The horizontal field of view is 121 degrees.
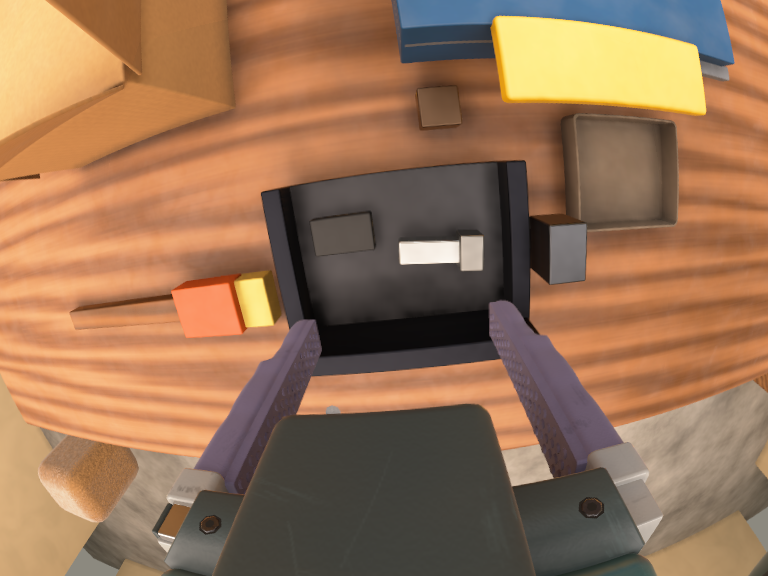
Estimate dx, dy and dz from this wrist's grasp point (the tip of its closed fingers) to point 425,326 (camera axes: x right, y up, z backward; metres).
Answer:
(0.029, -0.017, -0.159)

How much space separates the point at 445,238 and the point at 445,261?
0.020 meters

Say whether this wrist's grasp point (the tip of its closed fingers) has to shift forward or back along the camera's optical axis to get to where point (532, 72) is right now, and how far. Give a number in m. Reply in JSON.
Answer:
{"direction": "forward", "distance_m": 0.020}

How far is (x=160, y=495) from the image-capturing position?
5.884 feet

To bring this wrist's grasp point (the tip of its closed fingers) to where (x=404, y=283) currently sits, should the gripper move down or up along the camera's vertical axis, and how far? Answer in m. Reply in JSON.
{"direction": "up", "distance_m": 0.023}

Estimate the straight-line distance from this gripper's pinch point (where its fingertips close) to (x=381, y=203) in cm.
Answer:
17.6

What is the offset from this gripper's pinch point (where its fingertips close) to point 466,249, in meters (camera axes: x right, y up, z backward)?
(0.060, 0.051, -0.131)

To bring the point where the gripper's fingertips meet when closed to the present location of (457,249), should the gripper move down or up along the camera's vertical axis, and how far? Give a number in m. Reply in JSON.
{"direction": "up", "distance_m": 0.051}

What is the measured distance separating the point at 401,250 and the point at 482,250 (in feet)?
0.227

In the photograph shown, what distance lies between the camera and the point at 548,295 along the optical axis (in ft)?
1.262

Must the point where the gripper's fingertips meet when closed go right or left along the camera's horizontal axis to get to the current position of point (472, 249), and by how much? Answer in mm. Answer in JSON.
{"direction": "right", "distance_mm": 66}

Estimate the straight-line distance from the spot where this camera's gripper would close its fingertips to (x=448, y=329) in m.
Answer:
0.156

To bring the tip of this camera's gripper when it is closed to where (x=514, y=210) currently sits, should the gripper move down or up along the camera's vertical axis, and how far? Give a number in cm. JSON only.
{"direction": "up", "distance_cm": 8.3}

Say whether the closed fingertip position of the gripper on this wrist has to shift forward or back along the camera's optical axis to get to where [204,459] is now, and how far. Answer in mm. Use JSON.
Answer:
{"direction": "back", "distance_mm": 86}

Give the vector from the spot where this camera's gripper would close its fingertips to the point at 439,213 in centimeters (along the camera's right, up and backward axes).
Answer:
(4.1, 8.5, -14.9)

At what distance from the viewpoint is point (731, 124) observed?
290 millimetres

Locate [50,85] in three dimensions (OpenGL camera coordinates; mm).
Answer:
(-250, 152, -158)

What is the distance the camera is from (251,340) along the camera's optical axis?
1.381ft

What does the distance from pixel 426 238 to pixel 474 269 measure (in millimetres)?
50

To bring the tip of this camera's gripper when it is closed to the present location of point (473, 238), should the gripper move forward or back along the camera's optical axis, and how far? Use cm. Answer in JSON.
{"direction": "forward", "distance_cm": 12.7}
